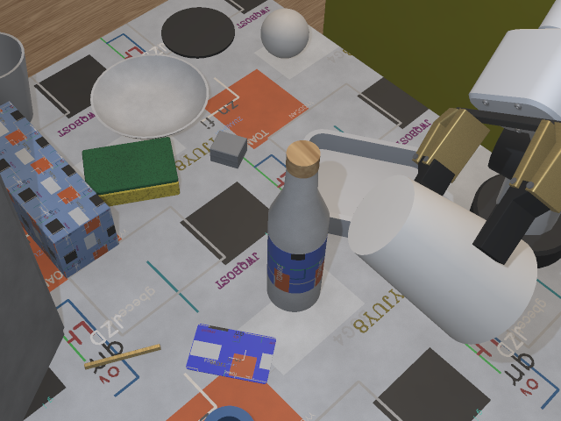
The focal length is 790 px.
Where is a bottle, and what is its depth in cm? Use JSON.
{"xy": [297, 232], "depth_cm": 74.0}
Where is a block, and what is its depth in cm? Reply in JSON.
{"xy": [228, 149], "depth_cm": 96.1}
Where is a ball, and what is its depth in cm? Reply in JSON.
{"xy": [284, 33], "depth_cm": 104.2}
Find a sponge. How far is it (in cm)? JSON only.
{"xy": [131, 171], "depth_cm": 92.8}
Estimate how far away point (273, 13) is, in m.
1.056
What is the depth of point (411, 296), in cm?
52.0
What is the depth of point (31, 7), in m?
2.350
